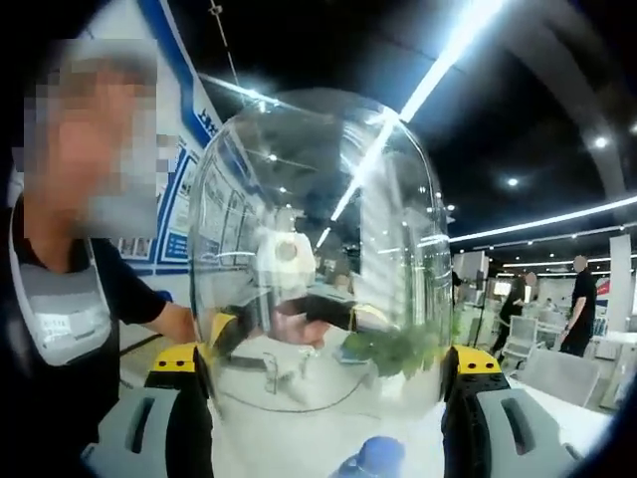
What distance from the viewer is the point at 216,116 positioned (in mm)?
1876

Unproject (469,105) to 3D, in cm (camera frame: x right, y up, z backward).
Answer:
(144.9, 142.8, -140.3)

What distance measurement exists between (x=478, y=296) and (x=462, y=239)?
1614 millimetres

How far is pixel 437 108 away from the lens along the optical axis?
5.409 feet

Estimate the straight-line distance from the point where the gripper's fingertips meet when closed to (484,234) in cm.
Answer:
492.6

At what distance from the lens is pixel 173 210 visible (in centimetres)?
162.9

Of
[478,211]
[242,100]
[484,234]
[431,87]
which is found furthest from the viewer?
[484,234]

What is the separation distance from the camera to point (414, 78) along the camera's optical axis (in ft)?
4.496

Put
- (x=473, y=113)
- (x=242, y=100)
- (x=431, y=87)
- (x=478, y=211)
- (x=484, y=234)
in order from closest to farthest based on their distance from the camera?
1. (x=431, y=87)
2. (x=473, y=113)
3. (x=242, y=100)
4. (x=478, y=211)
5. (x=484, y=234)

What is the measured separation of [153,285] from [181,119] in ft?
5.073

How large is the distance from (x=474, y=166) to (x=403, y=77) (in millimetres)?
1595

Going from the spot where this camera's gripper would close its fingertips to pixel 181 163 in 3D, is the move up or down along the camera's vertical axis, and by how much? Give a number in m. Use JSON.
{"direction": "up", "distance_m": 0.838}

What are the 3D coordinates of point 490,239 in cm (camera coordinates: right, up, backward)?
(373.2, 13.7, -374.2)

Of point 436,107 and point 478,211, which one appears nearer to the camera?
point 436,107

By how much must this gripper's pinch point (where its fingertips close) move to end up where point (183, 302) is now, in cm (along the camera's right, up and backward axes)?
(-173.3, -62.8, -191.6)

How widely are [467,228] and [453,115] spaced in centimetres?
285.9

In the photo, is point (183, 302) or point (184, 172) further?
point (183, 302)

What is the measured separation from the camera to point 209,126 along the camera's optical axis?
1824 millimetres

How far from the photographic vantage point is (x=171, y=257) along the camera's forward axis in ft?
5.656

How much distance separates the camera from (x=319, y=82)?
1727mm

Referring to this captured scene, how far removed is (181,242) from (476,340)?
15.233 ft

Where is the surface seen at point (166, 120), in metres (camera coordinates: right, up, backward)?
(-1.317, 1.027, -1.120)

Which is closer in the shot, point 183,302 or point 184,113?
point 184,113

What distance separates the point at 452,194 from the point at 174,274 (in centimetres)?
407.9

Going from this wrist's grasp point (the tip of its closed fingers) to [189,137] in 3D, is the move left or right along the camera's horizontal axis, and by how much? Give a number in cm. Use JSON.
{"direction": "left", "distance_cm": 135.7}

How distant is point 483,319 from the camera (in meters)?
2.984

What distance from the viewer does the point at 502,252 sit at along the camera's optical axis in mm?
3867
